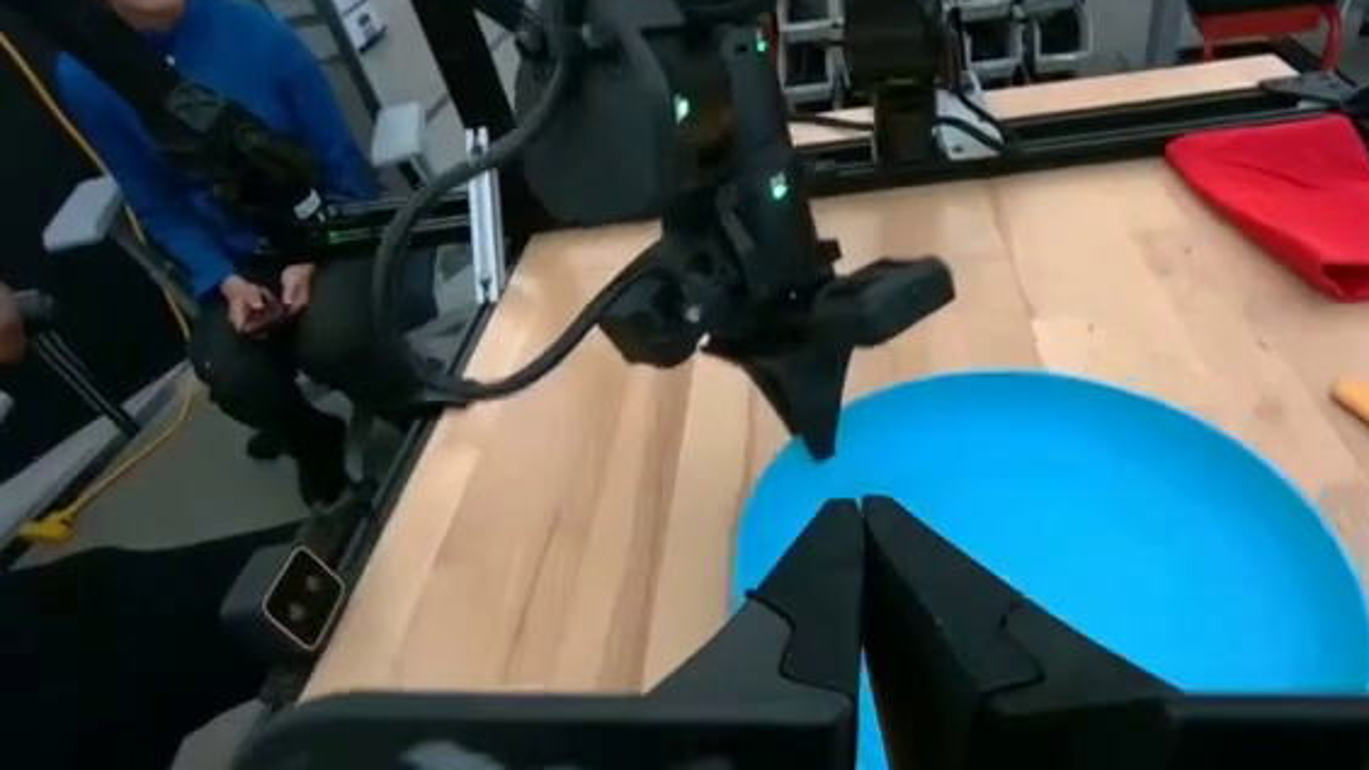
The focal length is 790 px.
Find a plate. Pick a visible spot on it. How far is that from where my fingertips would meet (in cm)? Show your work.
Where the fingertips would meet: pixel (857, 528), depth ≈ 10.9 cm
Plate: pixel (1112, 504), depth ≈ 38.8 cm
Forward = object depth - fingertip depth = 38.8 - 10.9 = 27.9 cm
Right of the fingertips ≈ 15.4 cm
Down from the fingertips ≈ 3.6 cm
Straight-line distance = √(forward² + right² + down²) = √(27.9² + 15.4² + 3.6²) = 32.1 cm
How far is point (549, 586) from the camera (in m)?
0.426
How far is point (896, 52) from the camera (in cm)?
61.3
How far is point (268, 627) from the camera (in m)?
0.386
